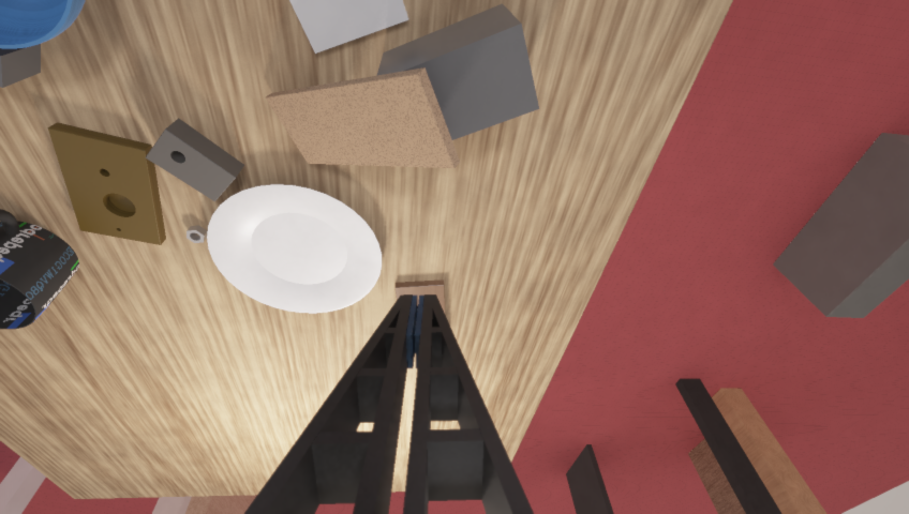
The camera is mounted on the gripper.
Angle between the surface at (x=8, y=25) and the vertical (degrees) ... 31
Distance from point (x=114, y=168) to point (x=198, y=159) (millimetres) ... 85
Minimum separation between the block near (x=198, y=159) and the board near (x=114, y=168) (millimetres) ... 6
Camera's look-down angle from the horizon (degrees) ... 50
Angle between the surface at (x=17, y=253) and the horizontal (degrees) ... 87
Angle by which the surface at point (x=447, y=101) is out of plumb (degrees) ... 90
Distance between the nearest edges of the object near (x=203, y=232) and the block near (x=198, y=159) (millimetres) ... 58
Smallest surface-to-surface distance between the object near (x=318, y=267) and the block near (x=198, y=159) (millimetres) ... 7
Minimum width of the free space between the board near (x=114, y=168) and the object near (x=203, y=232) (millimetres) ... 23
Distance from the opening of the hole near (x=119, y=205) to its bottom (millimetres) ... 9
